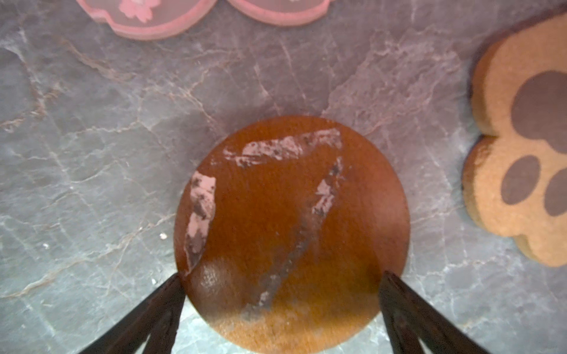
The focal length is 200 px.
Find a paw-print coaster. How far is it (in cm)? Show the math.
Position in the image: (514, 173)
Edge pixels: (514, 34), (514, 239)
Apparent size = 239 − 34 = 205 px
True size ≈ 9.5 cm
Depth = focal length × true size ÷ apparent size = 200 × 9.5 ÷ 205 = 9.3 cm
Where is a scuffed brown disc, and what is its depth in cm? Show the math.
Position in the image: (308, 229)
Edge pixels: (174, 235), (408, 235)
Apparent size = 408 − 174 = 234 px
True size ≈ 10.4 cm
Depth = focal length × true size ÷ apparent size = 200 × 10.4 ÷ 234 = 8.9 cm
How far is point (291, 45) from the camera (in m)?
0.089
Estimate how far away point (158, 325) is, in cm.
7.6
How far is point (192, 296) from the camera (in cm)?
8.5
